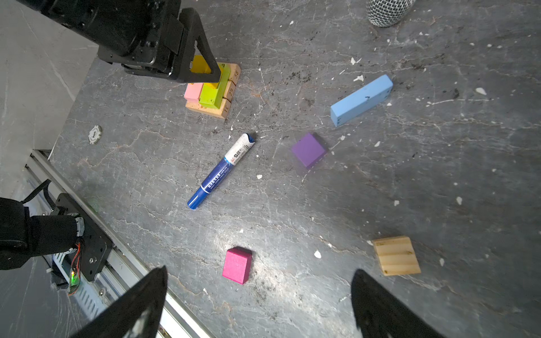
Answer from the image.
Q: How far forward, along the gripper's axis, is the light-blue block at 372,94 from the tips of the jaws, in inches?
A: Close to 5.7 inches.
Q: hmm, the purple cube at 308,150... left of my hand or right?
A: The answer is right.
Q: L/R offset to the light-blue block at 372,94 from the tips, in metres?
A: 0.121 metres to the right, approximately.
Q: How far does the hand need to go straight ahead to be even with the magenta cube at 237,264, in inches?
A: About 3.8 inches, forward only.
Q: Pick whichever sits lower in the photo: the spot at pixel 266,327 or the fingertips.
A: The spot at pixel 266,327 is lower in the photo.
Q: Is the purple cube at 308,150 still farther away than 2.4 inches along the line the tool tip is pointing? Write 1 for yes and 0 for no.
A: 1
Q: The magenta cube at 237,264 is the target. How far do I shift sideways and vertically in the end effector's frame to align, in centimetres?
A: The gripper should go 2.5 centimetres to the left and 11.3 centimetres down.
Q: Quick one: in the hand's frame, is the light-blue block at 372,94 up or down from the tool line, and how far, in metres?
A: Move the gripper 0.065 metres up.
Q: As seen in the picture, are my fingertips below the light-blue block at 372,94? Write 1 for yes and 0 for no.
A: 1.
